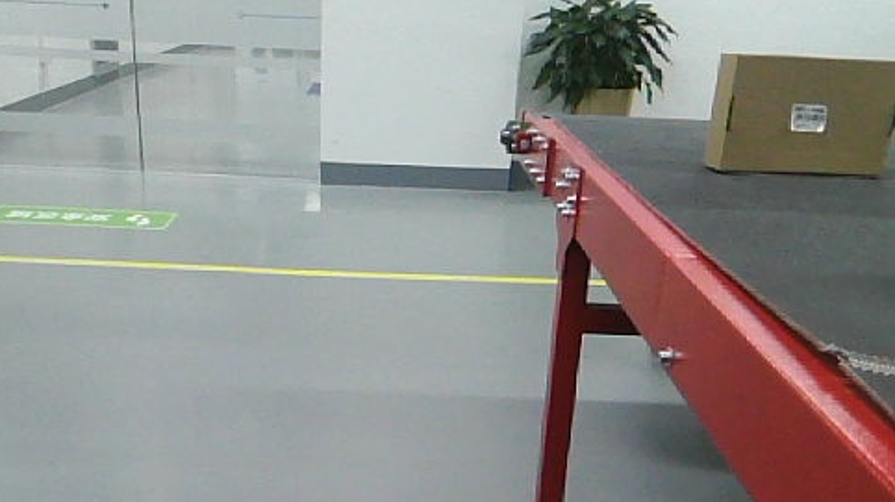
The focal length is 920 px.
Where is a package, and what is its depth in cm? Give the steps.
Position in the image: (788, 113)
Endpoints: (803, 170), (808, 57)
Size in pixels = sqrt((808 - 803)**2 + (170 - 57)**2) = 113 px
Real size ~ 14.7 cm
Distance = focal length * real size / size in pixels = 920 * 14.7 / 113 = 119.7 cm
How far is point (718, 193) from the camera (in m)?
1.119
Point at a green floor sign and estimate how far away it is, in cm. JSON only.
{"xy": [113, 219], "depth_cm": 367.1}
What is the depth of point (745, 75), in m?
1.227
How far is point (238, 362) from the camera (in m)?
2.427
